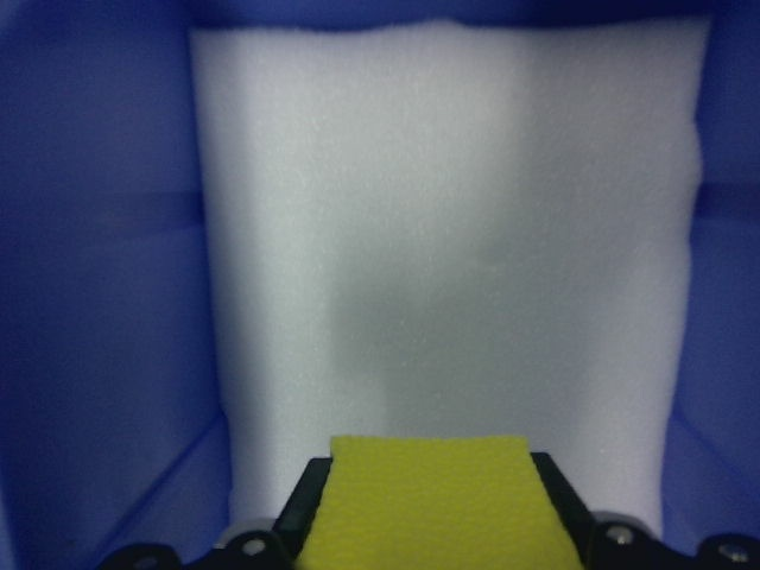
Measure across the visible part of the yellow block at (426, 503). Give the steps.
Physical size: about 5.3 cm
Edge pixels: (320, 503), (551, 503)
Apparent size = 551 - 320 = 231 px
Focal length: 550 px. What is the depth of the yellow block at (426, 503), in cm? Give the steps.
Depth = focal length * physical size / apparent size = 550 * 5.3 / 231 = 12.6 cm
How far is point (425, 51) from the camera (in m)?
0.22
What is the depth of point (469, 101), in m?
0.22
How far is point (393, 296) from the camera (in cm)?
23.8
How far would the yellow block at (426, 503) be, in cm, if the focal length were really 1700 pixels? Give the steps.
Depth = focal length * physical size / apparent size = 1700 * 5.3 / 231 = 39.0 cm
